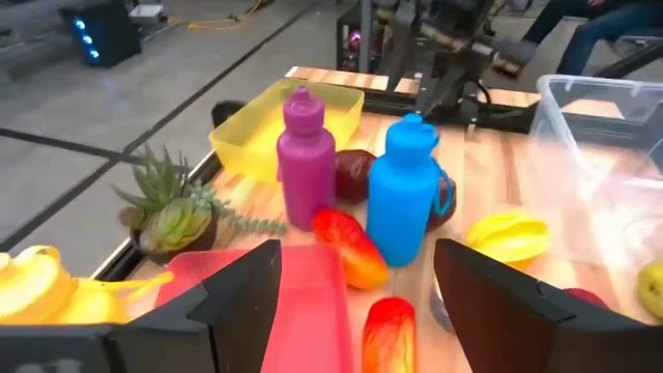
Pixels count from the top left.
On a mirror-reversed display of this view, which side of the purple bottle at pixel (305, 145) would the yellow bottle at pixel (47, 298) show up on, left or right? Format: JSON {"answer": "right"}
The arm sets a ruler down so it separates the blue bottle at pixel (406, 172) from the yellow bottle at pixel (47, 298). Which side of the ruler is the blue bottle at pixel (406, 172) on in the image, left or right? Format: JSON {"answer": "right"}
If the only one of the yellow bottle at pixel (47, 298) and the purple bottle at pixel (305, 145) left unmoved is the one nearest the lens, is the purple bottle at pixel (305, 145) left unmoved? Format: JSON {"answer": "no"}
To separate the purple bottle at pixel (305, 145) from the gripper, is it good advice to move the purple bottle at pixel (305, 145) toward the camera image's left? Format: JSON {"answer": "yes"}
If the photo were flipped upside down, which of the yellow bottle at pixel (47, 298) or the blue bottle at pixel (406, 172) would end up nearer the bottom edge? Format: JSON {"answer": "the blue bottle"}
